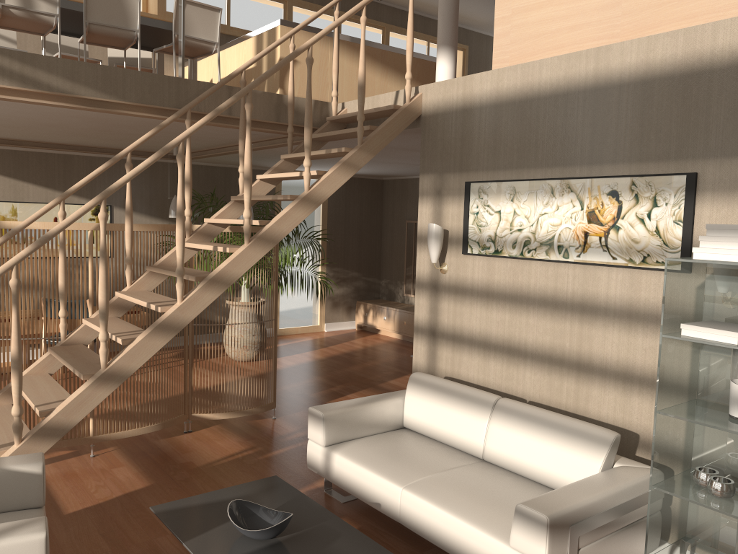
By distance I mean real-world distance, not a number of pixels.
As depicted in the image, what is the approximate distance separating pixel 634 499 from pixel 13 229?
3.79 metres

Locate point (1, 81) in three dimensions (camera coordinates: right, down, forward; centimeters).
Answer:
(-226, -121, 394)

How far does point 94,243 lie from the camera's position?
764 centimetres

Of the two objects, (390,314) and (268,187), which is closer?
(268,187)

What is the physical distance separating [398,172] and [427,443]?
5.68 metres

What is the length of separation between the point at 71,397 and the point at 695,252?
121 inches

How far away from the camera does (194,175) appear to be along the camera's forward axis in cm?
834

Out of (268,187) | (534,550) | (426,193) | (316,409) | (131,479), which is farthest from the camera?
(268,187)

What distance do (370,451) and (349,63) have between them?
4456 millimetres

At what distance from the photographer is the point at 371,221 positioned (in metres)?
10.2

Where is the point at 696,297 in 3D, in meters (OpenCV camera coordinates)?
(1.42, 0.09, 2.77)

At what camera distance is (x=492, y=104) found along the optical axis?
411 cm

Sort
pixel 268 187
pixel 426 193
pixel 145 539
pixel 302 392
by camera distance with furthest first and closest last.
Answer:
pixel 302 392, pixel 268 187, pixel 426 193, pixel 145 539

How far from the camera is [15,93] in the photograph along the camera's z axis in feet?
13.2

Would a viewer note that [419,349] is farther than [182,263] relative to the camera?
Yes

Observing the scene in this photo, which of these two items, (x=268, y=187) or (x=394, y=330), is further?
(x=394, y=330)

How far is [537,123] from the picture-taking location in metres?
3.84

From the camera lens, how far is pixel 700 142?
121 inches

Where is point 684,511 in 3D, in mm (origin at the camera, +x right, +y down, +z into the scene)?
(1422, 1055, 2883)

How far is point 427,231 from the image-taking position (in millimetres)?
4423

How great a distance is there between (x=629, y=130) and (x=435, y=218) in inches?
60.2

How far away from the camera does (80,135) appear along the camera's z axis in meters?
6.47

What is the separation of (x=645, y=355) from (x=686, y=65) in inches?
57.8
